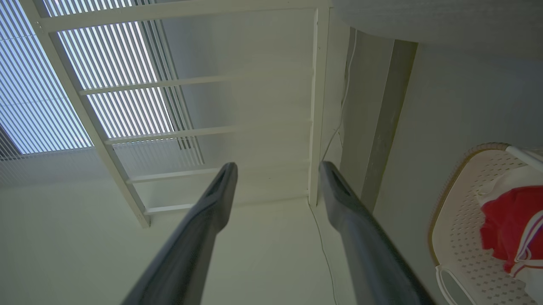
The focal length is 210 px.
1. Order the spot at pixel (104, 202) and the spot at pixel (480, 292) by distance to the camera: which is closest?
The spot at pixel (480, 292).
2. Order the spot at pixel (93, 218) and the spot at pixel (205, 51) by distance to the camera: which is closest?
The spot at pixel (205, 51).
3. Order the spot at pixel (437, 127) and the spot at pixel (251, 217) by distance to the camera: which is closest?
The spot at pixel (437, 127).
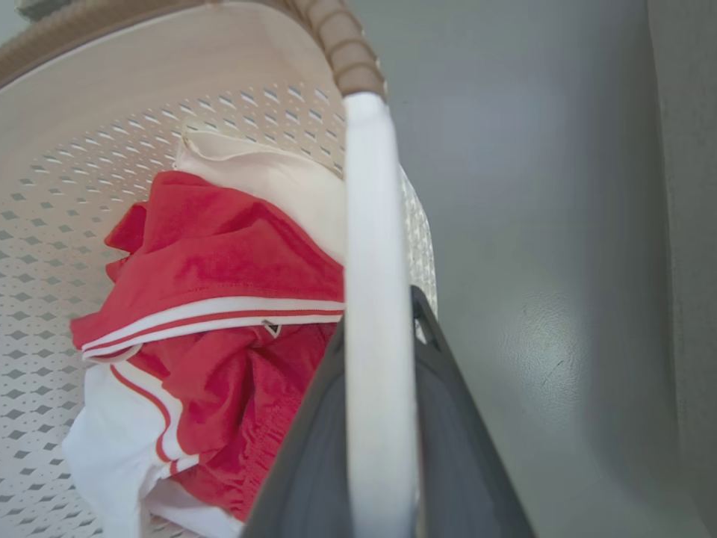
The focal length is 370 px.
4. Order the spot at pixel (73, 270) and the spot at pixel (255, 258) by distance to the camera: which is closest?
The spot at pixel (255, 258).
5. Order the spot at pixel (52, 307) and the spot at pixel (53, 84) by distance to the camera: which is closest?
The spot at pixel (53, 84).
